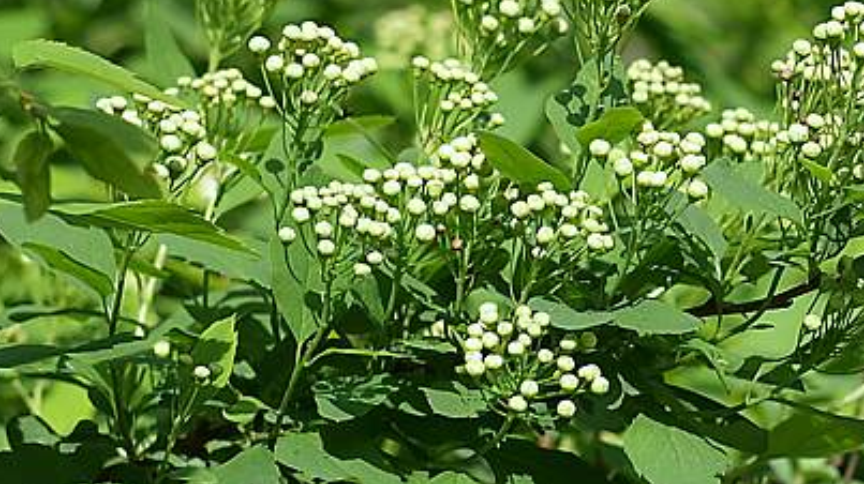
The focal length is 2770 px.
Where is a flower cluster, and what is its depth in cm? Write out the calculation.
Position in the image: (386, 210)
Opposite edges: (284, 243), (479, 178)
Apparent size = √((479 − 284)² + (243 − 178)²) = 206 px
Physical size ≈ 3.5 cm
Distance from the camera = focal length × physical size / apparent size = 2770 × 3.5 / 206 = 47.1 cm
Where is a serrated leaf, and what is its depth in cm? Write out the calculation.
Position in the image: (80, 65)
Opposite edges: (16, 46), (161, 93)
Apparent size = √((161 − 16)² + (93 − 46)²) = 152 px
Physical size ≈ 2.6 cm
Distance from the camera = focal length × physical size / apparent size = 2770 × 2.6 / 152 = 47.4 cm
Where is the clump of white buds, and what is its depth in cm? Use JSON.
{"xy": [850, 61], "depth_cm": 49.4}
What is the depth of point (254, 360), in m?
0.511
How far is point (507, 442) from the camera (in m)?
0.493
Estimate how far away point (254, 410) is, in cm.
48.2
